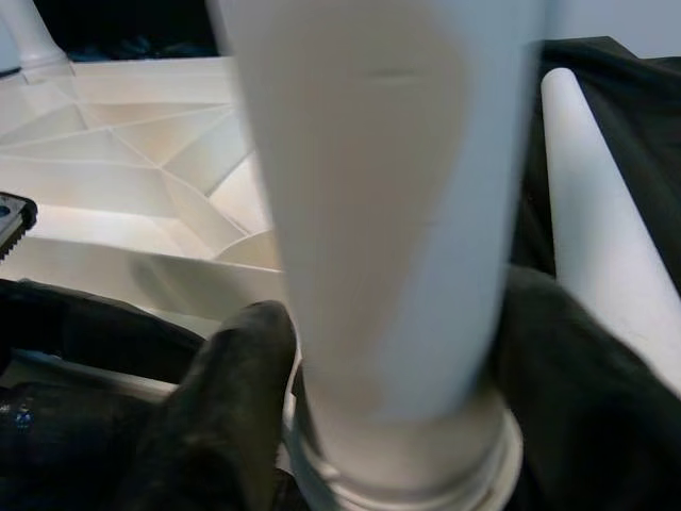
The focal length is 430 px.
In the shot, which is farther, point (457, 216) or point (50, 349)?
point (50, 349)

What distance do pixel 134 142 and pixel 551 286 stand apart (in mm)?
311

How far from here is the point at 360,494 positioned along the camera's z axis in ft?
0.27

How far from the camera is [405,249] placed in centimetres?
5.9

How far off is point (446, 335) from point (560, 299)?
0.072 feet

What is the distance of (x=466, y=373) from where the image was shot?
73mm

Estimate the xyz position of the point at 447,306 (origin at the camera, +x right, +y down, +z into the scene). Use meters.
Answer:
(0.016, 0.008, 0.064)

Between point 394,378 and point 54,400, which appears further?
point 54,400

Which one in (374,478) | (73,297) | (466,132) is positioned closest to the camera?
(466,132)

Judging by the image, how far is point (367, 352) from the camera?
68mm

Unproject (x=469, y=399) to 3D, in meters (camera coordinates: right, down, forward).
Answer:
(0.022, 0.026, 0.075)

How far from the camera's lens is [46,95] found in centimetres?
36.0

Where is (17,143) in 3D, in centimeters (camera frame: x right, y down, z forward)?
(-22.1, -7.2, 29.4)

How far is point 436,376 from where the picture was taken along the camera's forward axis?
71 mm

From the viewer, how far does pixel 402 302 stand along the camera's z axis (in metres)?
0.06

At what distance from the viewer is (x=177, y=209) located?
25.9 centimetres

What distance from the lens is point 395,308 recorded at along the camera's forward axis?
0.06m

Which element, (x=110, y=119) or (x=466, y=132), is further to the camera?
(x=110, y=119)

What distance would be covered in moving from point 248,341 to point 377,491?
0.125ft

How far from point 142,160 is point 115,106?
0.11 meters

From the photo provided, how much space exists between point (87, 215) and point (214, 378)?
234mm

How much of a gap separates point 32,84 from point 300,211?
1.372ft

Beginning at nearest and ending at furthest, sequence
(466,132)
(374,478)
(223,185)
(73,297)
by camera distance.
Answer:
(466,132)
(374,478)
(73,297)
(223,185)
